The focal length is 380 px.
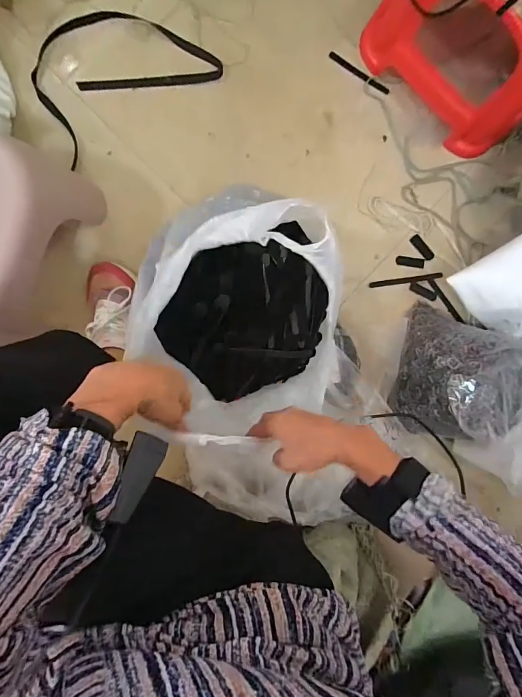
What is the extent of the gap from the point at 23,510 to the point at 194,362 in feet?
1.090

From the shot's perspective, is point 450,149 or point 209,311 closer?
point 209,311

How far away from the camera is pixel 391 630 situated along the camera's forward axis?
484mm

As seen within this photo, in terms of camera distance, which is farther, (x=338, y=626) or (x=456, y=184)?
(x=456, y=184)

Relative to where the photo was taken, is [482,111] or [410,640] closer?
[410,640]

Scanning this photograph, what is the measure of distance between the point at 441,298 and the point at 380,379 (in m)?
0.225

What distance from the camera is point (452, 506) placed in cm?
31.7

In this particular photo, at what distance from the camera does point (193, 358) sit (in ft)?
1.780

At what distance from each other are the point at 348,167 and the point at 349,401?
0.422 m

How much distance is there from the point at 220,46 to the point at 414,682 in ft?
3.195

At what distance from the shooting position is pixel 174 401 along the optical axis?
1.183 feet

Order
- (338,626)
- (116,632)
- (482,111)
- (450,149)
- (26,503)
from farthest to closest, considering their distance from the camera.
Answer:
(450,149) > (482,111) > (338,626) > (116,632) > (26,503)

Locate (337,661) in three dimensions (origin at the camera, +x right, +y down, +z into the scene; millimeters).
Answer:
(57, 236, 289)

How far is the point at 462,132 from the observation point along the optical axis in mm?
685

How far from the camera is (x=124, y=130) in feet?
2.167

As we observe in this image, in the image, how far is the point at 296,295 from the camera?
1.727ft

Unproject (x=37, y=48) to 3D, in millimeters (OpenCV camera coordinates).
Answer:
(-377, -505, 645)

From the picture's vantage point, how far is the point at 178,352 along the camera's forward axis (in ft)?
1.779

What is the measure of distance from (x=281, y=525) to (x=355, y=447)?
24.7cm

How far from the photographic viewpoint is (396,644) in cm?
48.9

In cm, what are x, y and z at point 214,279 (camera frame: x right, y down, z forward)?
(-6.0, -8.9, 49.5)

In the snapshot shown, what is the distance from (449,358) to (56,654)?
1.976 feet

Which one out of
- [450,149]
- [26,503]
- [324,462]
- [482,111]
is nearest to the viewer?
[26,503]
